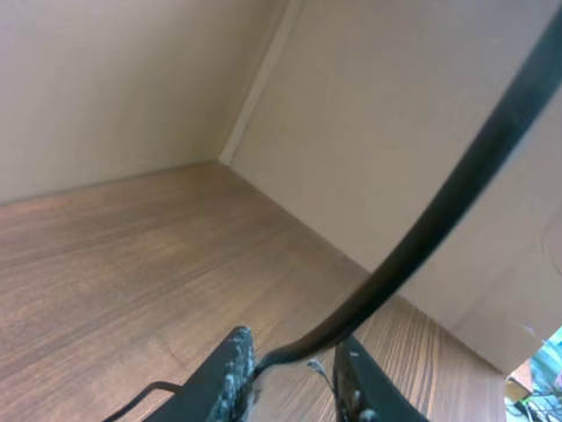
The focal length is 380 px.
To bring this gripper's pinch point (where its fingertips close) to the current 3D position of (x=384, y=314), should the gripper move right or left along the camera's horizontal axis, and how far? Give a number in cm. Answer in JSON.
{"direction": "right", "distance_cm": 20.0}

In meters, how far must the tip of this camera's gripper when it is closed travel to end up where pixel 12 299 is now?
0.459

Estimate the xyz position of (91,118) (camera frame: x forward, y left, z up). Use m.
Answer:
(0.570, 0.278, 0.136)

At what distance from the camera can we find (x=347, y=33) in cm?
73.9

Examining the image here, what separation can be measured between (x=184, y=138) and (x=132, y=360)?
1.542 feet

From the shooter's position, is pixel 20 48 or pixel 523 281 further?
pixel 523 281

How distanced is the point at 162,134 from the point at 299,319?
420 mm

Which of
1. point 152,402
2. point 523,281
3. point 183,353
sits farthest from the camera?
point 523,281

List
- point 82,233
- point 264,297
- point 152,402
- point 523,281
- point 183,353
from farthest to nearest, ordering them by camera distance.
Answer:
point 523,281 → point 264,297 → point 82,233 → point 183,353 → point 152,402

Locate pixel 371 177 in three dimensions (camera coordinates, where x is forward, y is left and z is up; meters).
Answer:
(0.792, -0.191, 0.070)

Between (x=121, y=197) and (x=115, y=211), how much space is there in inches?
1.70

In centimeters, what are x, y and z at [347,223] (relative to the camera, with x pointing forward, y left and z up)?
(84.1, -14.8, -2.7)

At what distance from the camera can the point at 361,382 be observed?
65 mm

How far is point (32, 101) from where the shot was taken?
48.2 cm

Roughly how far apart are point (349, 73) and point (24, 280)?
64.3cm

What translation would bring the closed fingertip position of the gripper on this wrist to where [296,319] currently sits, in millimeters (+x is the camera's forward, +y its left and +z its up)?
(519, -23, -141)

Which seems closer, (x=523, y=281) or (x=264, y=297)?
(x=264, y=297)

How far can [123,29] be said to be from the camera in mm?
524

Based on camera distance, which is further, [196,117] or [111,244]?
[196,117]

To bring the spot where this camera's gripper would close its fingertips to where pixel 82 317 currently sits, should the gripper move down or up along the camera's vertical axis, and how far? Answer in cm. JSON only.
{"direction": "down", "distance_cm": 9.1}

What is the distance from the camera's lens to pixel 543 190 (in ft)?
2.147

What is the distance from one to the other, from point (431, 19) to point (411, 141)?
0.717 feet

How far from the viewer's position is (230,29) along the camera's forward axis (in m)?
0.693

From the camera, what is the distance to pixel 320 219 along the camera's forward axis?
0.869 m

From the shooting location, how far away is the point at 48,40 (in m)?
0.454

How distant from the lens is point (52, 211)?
1.864ft

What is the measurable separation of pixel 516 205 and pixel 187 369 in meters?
0.624
